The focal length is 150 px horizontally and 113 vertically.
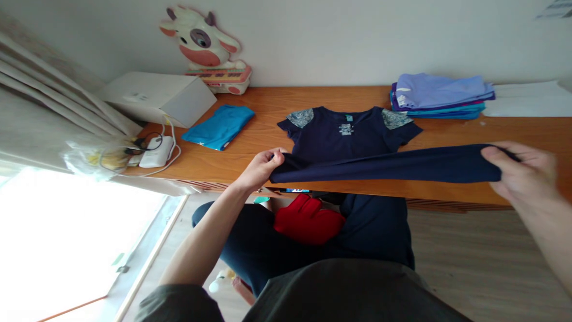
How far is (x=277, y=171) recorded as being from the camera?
28.1cm

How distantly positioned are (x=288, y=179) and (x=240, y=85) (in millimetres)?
594

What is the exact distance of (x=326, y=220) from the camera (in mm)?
564

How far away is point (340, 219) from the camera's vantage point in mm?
568

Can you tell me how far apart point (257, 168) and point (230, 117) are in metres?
0.406

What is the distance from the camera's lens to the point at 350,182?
37.9 centimetres

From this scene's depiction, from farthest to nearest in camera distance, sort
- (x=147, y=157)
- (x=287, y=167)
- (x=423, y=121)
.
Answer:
(x=147, y=157), (x=423, y=121), (x=287, y=167)

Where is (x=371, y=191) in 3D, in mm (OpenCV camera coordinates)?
(228, 106, 384)

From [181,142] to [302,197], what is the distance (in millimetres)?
566

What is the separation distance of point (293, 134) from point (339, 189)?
27.7cm

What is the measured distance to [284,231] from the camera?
1.869ft

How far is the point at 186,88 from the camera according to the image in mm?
556

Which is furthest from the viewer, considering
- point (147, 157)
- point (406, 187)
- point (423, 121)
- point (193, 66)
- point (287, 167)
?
point (193, 66)

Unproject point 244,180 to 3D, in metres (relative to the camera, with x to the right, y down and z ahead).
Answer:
(-0.074, 0.046, 0.282)

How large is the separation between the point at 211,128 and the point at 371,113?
0.581m

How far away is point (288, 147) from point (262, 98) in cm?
36.7

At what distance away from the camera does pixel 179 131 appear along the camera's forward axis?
0.600m

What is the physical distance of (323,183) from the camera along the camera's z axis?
398 millimetres

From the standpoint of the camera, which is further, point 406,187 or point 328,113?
point 328,113

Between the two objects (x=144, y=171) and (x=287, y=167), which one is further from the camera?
(x=144, y=171)

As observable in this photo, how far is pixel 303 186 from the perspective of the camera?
42.1 cm

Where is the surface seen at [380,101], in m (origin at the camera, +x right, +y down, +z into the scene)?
(0.366, -0.306, 0.553)

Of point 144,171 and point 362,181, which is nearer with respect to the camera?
point 362,181
